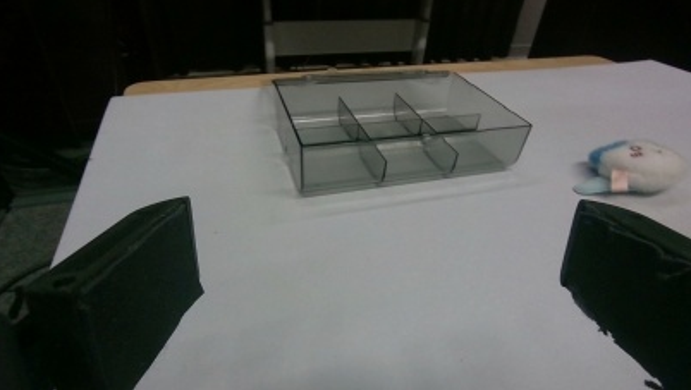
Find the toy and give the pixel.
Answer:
[635,167]

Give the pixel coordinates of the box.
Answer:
[397,127]

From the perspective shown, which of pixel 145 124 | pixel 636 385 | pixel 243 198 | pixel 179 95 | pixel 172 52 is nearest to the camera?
pixel 636 385

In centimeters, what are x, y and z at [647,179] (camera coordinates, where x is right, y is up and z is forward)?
(23.1, 1.2, 28.4)

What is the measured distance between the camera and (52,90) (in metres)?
1.159

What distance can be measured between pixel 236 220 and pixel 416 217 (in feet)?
0.403

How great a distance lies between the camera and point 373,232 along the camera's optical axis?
9.66 inches

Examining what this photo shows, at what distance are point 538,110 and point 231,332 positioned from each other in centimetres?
40.8

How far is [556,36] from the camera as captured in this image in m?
1.657

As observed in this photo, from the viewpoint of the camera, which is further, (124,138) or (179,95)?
(179,95)

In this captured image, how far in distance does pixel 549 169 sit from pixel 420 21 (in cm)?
172.0

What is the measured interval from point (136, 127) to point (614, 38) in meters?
1.586

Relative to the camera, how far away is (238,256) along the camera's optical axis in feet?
0.722

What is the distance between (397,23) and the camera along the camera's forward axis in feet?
6.042

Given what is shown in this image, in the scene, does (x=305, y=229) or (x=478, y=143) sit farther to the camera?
(x=478, y=143)

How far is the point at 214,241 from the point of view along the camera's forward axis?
0.752ft

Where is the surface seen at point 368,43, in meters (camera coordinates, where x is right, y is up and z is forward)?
(0.116, 0.754, 1.865)

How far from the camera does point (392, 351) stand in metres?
0.178

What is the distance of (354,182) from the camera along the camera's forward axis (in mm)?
276
